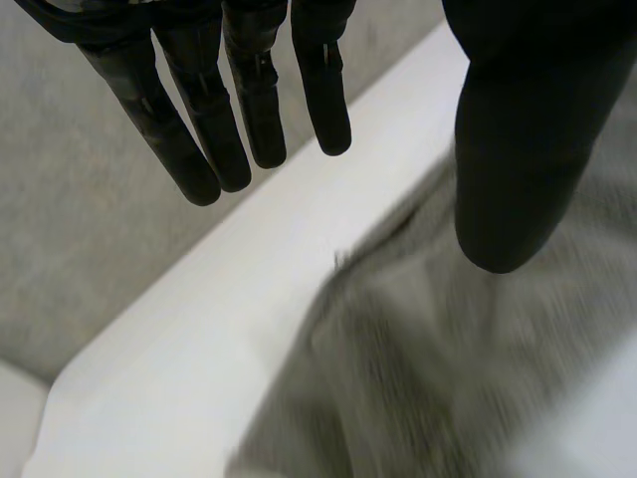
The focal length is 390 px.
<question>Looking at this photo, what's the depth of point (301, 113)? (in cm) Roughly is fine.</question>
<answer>About 74 cm</answer>
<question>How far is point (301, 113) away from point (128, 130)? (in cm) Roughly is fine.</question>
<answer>About 30 cm</answer>
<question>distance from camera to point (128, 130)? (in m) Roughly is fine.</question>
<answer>About 0.59 m</answer>
